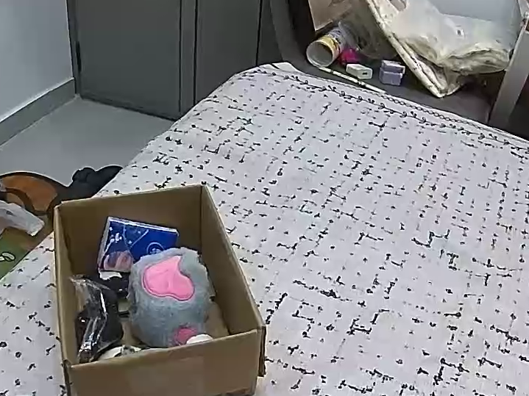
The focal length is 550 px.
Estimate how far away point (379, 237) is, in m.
0.63
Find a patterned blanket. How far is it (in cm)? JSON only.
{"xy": [410, 260], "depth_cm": 59.8}
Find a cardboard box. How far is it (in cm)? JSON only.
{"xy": [166, 378], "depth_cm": 41.7}
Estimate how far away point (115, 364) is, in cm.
39.0
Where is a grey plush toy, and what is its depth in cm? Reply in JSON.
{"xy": [166, 303], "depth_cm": 46.7}
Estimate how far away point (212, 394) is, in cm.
44.9
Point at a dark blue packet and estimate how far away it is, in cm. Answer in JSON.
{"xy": [137, 242], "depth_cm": 53.5}
